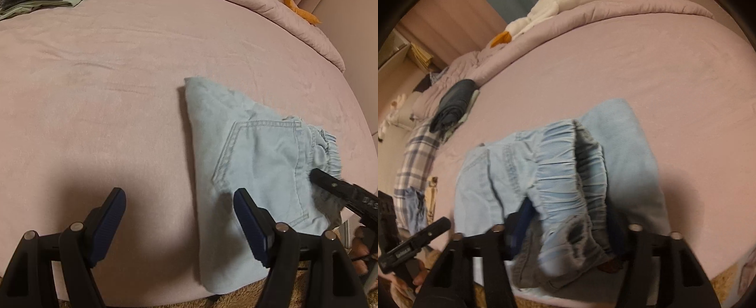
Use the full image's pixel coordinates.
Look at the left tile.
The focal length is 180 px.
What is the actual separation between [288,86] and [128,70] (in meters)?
0.296

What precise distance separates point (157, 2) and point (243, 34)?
20.6cm

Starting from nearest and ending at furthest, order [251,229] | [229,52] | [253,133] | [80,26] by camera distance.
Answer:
[251,229] → [253,133] → [80,26] → [229,52]

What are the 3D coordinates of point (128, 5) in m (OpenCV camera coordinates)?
(-0.117, -0.285, 0.244)

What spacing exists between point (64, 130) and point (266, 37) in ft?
1.608

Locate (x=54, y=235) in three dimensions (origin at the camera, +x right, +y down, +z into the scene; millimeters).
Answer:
(-67, 42, 64)

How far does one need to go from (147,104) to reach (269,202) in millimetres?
153

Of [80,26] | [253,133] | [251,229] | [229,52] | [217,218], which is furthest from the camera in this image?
[229,52]

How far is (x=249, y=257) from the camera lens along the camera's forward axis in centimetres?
12.0

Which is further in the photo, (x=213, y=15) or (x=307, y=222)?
(x=213, y=15)

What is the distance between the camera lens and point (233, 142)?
15.1cm

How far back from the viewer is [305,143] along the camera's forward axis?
0.176 meters

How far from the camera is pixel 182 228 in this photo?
144 mm

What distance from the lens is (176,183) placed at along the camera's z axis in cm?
15.7

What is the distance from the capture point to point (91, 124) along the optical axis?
149mm

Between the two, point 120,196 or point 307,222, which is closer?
point 120,196

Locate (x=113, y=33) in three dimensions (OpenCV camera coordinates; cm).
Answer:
(-11.1, -17.6, 20.2)

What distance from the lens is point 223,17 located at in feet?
1.108

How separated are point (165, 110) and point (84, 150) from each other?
0.297ft

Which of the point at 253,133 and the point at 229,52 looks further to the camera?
the point at 229,52

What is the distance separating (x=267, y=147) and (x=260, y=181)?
0.112 feet

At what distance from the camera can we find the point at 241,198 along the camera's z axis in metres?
0.106

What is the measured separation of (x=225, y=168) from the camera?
0.143 m
